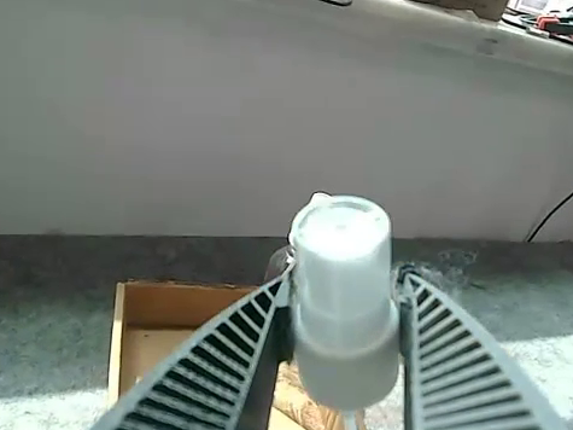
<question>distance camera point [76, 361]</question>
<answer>I'd estimate 387 millimeters.</answer>
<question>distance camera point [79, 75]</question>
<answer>I'd estimate 441 millimeters.</answer>
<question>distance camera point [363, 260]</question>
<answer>I'd estimate 113 millimeters.</answer>
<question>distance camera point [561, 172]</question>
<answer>I'd estimate 686 millimeters.</answer>
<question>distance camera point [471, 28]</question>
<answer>I'd estimate 503 millimeters.</answer>
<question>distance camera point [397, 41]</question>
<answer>I'd estimate 511 millimeters.</answer>
